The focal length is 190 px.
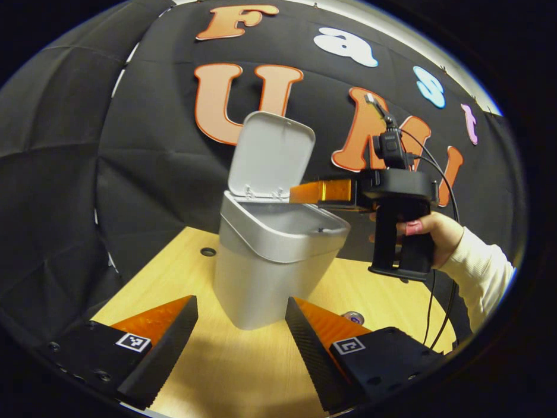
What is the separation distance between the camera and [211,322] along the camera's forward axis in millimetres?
343

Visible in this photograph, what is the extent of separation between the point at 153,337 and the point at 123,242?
0.72 meters

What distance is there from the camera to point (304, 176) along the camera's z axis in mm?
575

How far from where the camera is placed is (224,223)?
13.76 inches

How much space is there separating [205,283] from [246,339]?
21.3 centimetres

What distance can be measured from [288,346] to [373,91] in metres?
0.84

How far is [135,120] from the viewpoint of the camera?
393 millimetres

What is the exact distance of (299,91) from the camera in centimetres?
44.9

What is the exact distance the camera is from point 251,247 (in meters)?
0.27

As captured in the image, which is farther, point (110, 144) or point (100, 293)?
point (100, 293)

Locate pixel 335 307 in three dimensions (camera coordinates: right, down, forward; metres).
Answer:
(0.187, 0.329, 0.489)

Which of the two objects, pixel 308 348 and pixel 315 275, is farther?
pixel 315 275

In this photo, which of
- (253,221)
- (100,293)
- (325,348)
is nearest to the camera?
(325,348)

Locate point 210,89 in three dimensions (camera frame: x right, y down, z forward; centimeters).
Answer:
(-17.7, -40.3, 43.0)

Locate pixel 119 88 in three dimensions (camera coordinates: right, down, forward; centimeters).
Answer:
(-45.3, -43.5, 30.7)

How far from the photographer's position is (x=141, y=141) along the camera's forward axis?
43.5 centimetres

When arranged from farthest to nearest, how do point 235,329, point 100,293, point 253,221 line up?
point 100,293
point 235,329
point 253,221

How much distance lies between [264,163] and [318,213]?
0.18 meters

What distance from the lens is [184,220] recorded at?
66.5 cm

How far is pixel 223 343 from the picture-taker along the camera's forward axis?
11.66 inches

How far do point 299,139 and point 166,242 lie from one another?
2.150 feet

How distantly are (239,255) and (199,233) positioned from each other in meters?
0.45
